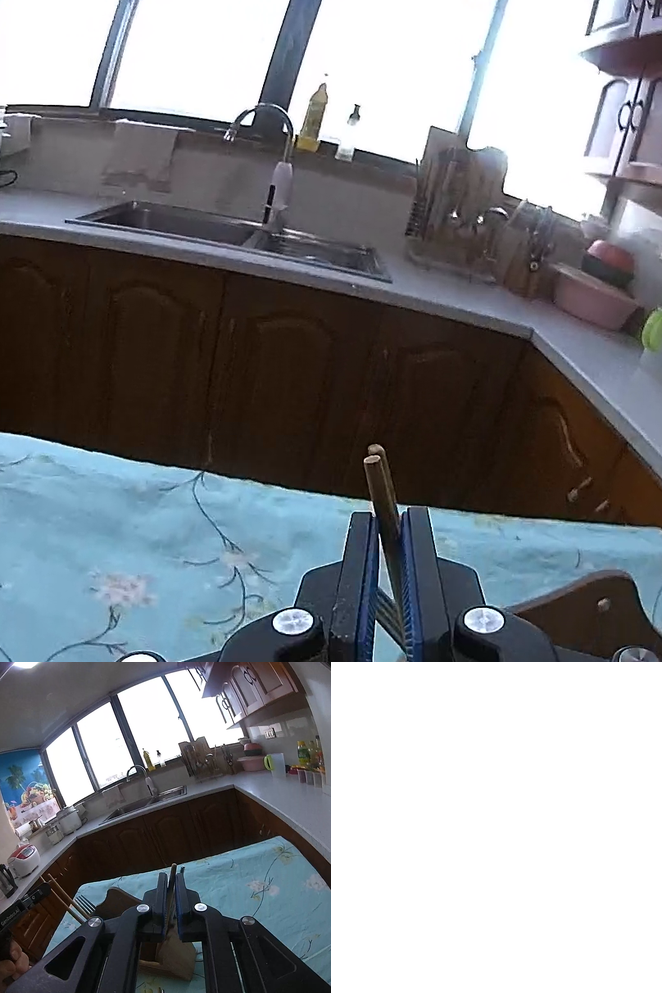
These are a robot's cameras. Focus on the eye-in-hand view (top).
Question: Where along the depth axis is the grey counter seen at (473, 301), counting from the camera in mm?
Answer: 1230 millimetres.

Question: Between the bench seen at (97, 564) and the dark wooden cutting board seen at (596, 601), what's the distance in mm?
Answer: 327 millimetres.

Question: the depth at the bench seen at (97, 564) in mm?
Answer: 315 millimetres.

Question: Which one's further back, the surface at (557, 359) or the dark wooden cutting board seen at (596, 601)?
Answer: The surface at (557, 359).

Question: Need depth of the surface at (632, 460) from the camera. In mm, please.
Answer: 671 millimetres.

